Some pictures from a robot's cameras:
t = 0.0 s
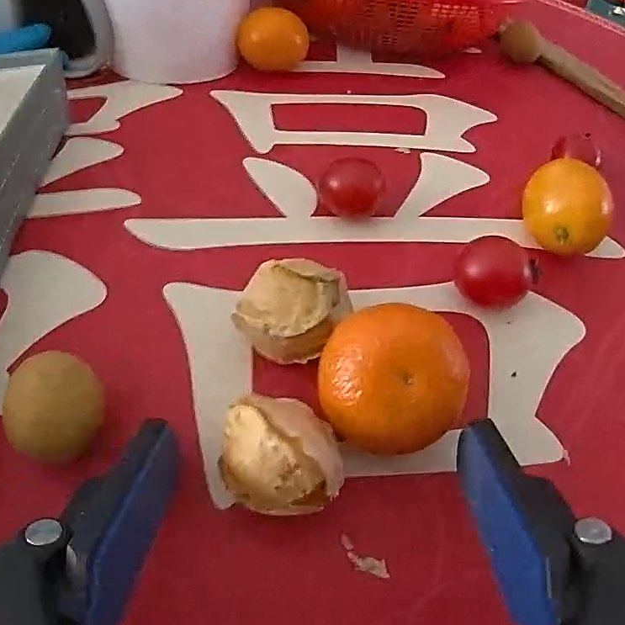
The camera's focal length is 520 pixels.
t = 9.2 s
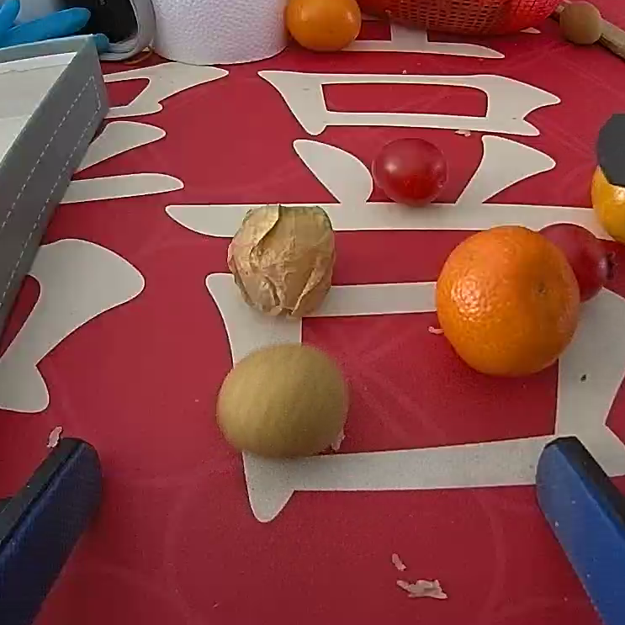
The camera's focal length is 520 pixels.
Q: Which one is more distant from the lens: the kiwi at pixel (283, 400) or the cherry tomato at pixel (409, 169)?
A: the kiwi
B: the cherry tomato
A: B
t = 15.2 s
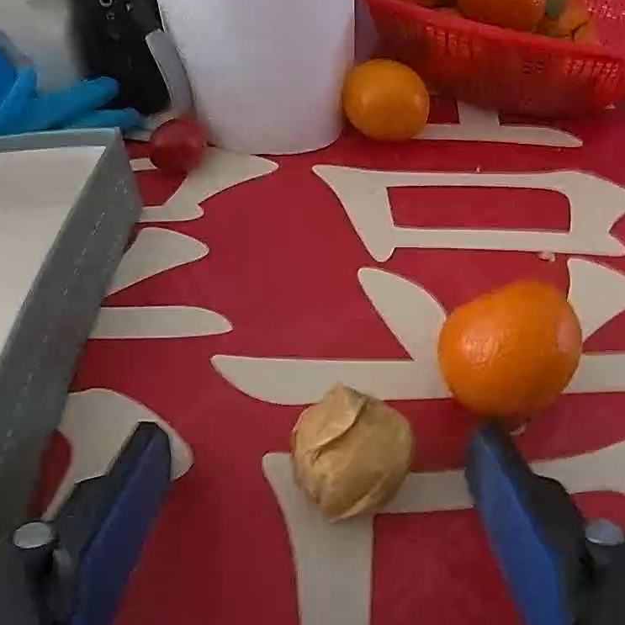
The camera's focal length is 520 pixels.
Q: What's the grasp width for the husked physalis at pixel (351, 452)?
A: 2.6 centimeters
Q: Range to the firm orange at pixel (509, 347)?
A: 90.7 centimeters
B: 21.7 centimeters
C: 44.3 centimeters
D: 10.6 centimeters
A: D
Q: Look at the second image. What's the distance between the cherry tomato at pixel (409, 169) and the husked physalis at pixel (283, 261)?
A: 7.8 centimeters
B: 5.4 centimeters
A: B
